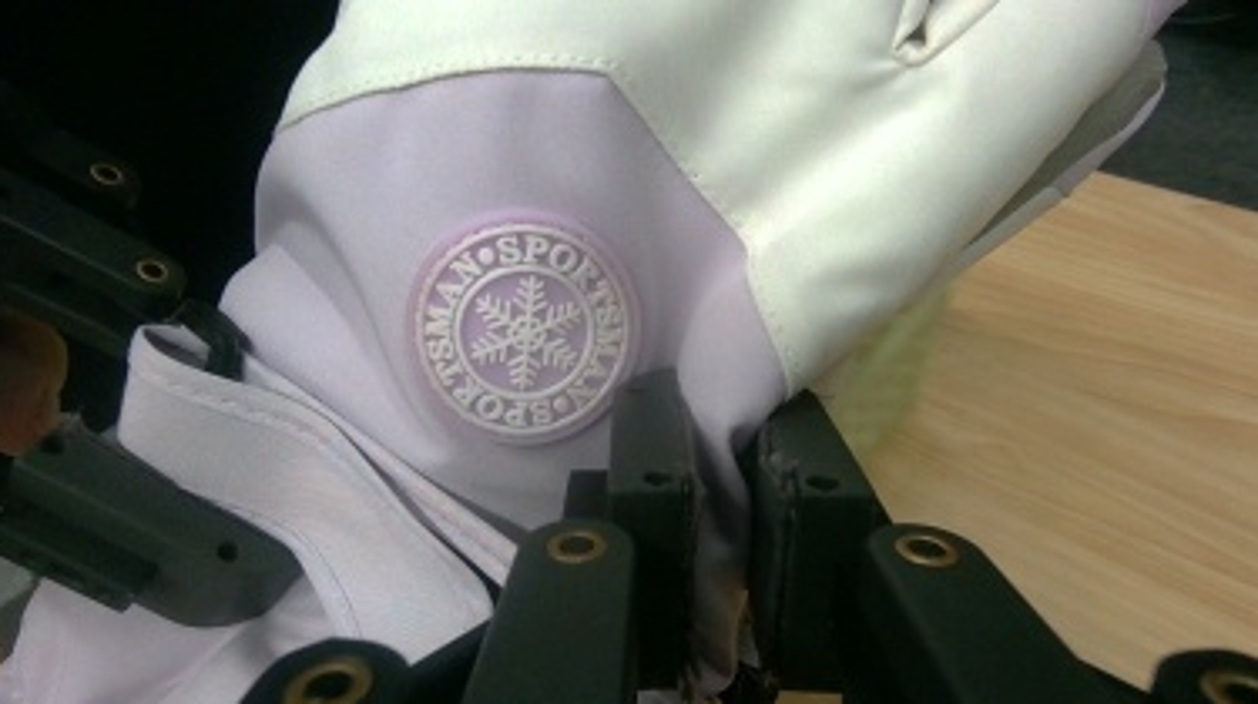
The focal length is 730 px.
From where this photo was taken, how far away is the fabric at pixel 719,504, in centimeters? about 9.4 centimeters
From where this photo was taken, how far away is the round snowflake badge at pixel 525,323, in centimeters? about 9.0 centimeters
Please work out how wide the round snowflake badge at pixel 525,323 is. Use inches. about 1.1 inches
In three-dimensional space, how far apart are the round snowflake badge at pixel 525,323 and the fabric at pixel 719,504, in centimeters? about 3.4 centimeters
